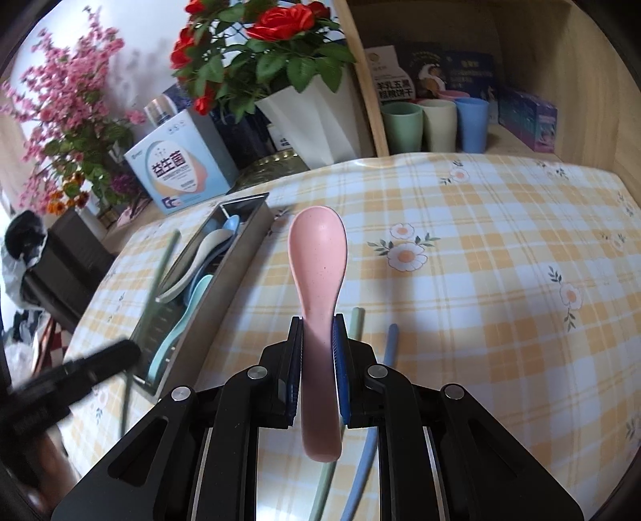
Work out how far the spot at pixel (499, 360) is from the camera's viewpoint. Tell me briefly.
Somewhere near 0.136 m.

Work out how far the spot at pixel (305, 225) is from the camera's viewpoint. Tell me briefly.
Somewhere near 0.155 m.

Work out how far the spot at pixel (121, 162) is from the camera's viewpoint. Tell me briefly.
Somewhere near 0.741 m.

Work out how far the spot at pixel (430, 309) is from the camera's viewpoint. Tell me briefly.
Somewhere near 0.186 m.

